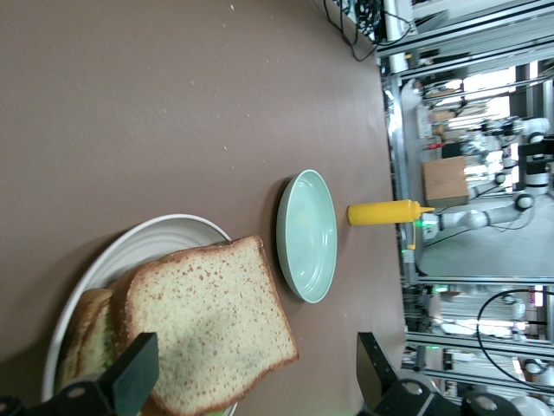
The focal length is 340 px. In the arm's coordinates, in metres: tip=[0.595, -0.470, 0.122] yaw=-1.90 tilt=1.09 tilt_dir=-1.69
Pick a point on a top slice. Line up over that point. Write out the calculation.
Top slice: at (208, 325)
Spot straight below the gripper: (147, 323)
Offset right in the image: about 0.041 m
Offset up in the image: about -0.009 m
Image right, in the arm's axes = (cos(yaw), sin(yaw)) = (cos(-1.90), sin(-1.90)) = (-0.323, -0.946)
Image up, in the arm's axes = (-sin(yaw), cos(yaw)) = (0.946, -0.323)
Move = offset right * image right + offset up * image up = 0.041 * (-0.323, -0.946) + (-0.009) * (0.946, -0.323) = (-0.022, -0.036) m
Goal = tip + move = (0.595, -0.470) + (-0.022, -0.036) = (0.573, -0.506) m
Length of the move = sqrt((-0.022)^2 + (-0.036)^2) = 0.042 m
Lined up to begin with (within 0.02 m)? 0.042 >= 0.02, so no
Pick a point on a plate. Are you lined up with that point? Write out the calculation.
Plate: at (160, 232)
Spot straight below the gripper: (147, 323)
Offset right in the image: about 0.047 m
Offset up in the image: about 0.056 m
Image right, in the arm's axes = (cos(yaw), sin(yaw)) = (cos(-1.90), sin(-1.90)) = (-0.323, -0.946)
Image up, in the arm's axes = (-sin(yaw), cos(yaw)) = (0.946, -0.323)
Move = offset right * image right + offset up * image up = 0.047 * (-0.323, -0.946) + 0.056 * (0.946, -0.323) = (0.038, -0.063) m
Goal = tip + move = (0.595, -0.470) + (0.038, -0.063) = (0.633, -0.533) m
Length of the move = sqrt(0.038^2 + (-0.063)^2) = 0.074 m
Lined up (within 0.02 m)? 0.074 >= 0.02, so no
